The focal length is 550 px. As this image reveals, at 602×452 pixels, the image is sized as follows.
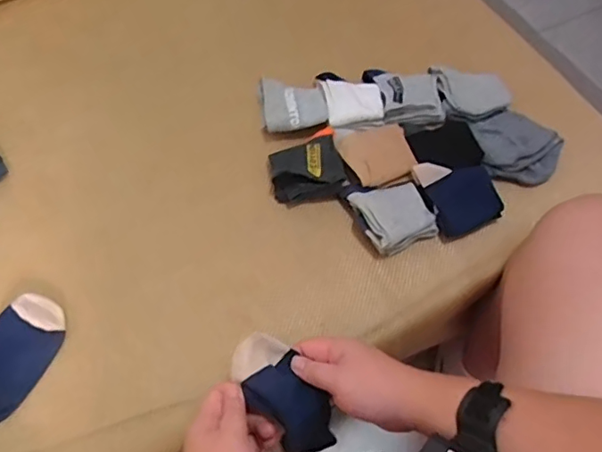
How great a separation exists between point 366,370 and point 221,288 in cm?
22.4

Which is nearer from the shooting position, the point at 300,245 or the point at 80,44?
the point at 300,245

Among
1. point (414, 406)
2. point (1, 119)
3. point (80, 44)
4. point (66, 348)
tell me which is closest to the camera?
point (414, 406)

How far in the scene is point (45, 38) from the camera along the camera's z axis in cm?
81.0

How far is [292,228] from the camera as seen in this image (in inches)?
27.11

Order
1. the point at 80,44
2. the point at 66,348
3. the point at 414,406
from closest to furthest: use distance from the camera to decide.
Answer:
the point at 414,406
the point at 66,348
the point at 80,44

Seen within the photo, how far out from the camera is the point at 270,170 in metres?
0.715

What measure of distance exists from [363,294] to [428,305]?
7.8cm

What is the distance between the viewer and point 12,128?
29.01 inches

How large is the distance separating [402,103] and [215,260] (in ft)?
1.070

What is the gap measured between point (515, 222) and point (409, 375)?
300mm

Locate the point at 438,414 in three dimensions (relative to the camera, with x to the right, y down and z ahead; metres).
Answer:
(0.118, 0.161, 0.475)

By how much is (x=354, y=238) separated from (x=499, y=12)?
18.81 inches

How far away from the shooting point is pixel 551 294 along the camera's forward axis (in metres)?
0.525

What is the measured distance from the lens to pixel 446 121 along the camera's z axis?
745mm

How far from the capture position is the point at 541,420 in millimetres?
416

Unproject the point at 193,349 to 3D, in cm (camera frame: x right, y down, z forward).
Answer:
(-12.2, 13.9, 61.6)

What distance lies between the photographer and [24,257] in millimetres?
656

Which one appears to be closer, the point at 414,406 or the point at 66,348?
the point at 414,406

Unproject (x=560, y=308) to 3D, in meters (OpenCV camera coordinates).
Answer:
(0.243, 0.077, 0.518)

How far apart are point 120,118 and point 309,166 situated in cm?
28.7

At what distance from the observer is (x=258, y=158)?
732 mm

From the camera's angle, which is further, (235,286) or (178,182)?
(178,182)
